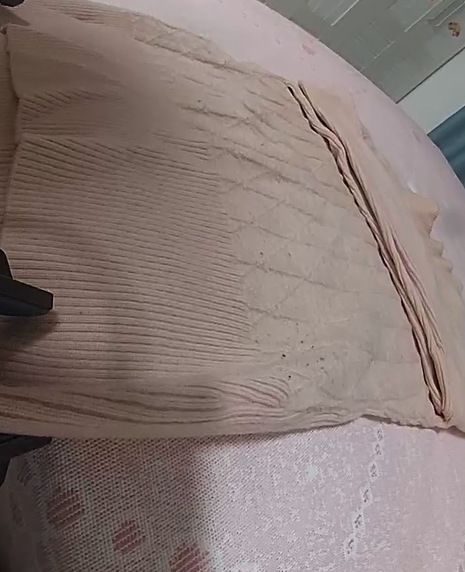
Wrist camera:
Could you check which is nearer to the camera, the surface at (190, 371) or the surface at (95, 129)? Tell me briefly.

Should be the surface at (190, 371).

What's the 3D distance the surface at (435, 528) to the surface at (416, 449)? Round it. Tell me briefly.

6 centimetres

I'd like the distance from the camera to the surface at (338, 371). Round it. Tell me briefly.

Roughly 21 centimetres from the viewpoint.

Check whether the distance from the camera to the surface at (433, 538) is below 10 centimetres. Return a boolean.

False

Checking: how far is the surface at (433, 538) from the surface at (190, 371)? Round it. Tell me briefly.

About 23 centimetres, straight-line.

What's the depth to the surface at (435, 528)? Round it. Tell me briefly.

The surface at (435, 528) sits about 23 centimetres away.

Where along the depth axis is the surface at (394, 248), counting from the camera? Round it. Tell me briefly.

I'd estimate 33 centimetres.

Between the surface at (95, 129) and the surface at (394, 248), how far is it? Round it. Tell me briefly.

It comes to 25 centimetres.

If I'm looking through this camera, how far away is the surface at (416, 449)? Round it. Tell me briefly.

Around 25 centimetres.

